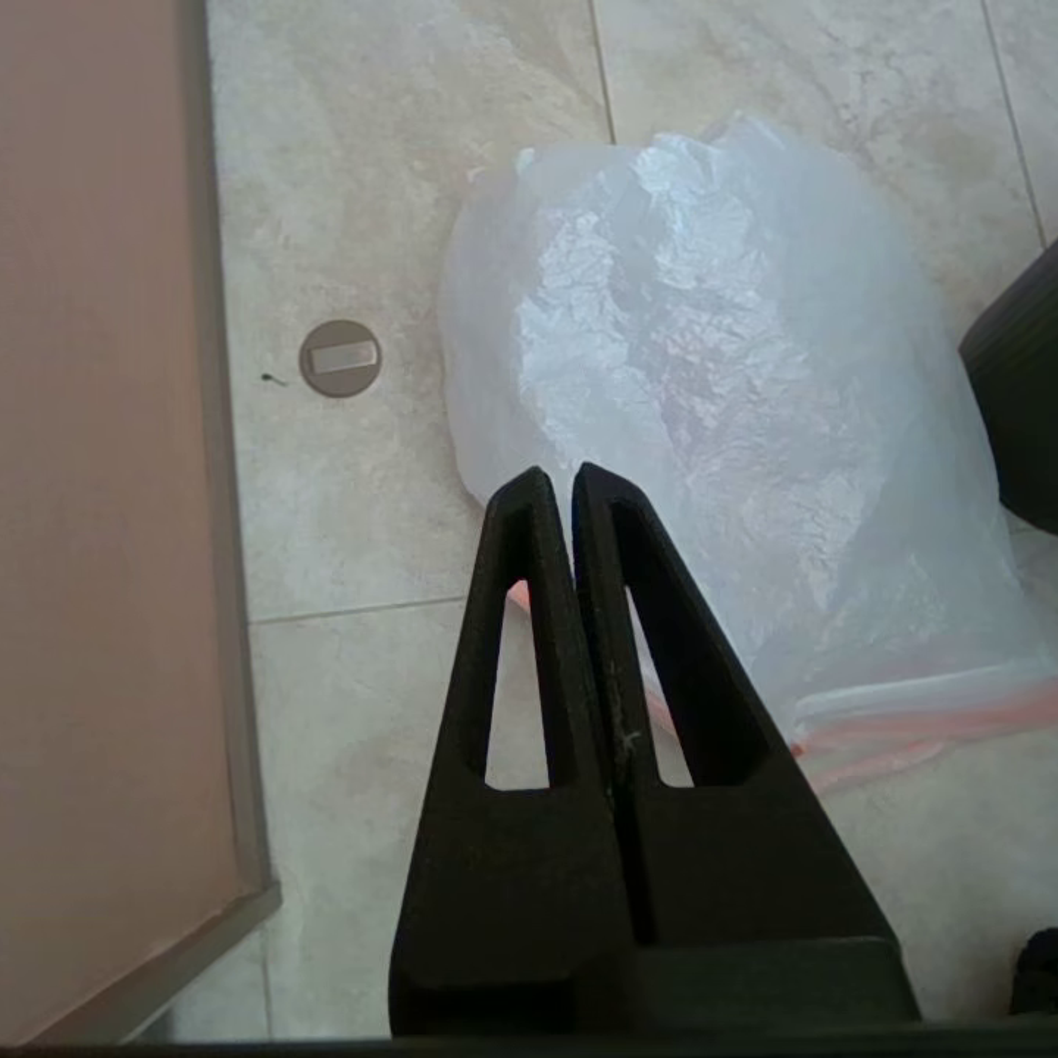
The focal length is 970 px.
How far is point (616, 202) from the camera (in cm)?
54.0
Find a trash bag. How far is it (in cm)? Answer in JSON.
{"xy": [697, 335], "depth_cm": 53.9}
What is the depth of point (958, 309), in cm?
71.5
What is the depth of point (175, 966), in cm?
45.5
